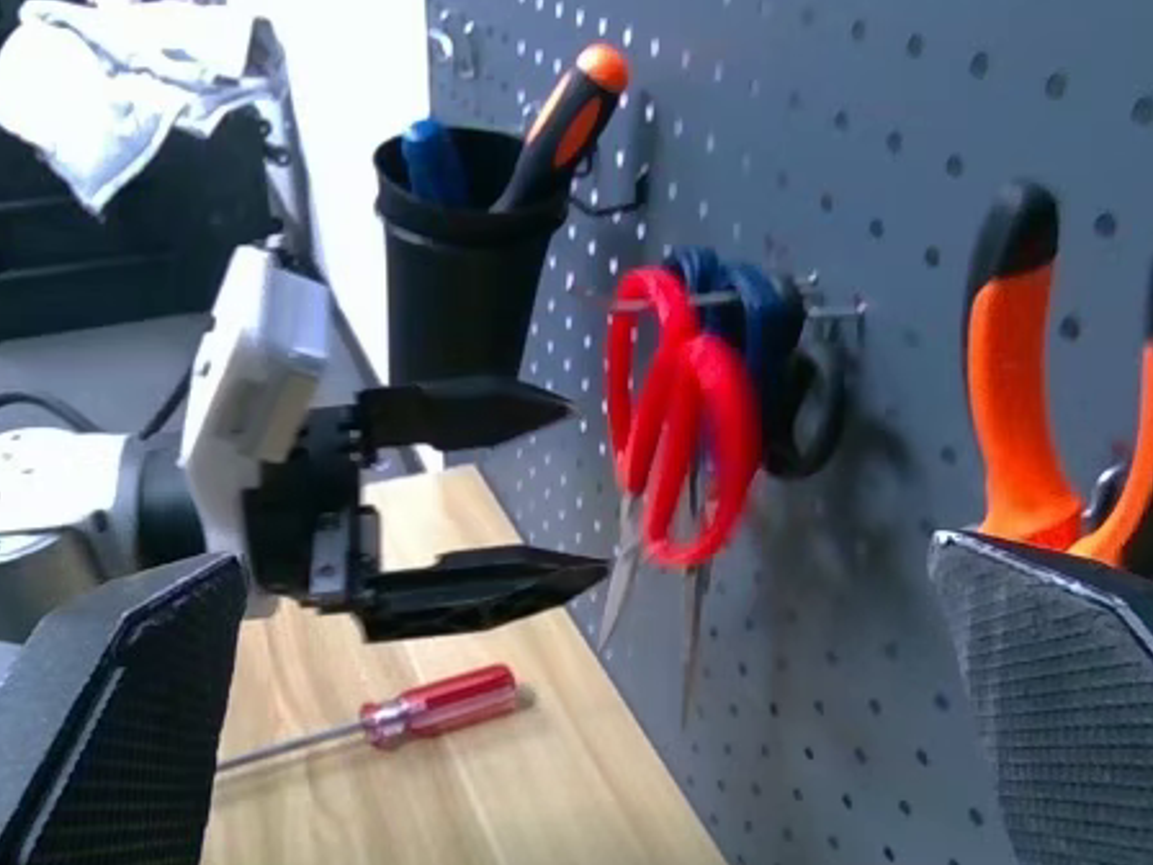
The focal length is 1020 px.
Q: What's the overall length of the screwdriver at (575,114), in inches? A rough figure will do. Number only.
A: 3
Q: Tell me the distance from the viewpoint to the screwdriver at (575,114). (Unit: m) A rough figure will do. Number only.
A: 0.39
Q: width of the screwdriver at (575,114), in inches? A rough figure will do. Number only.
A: 1
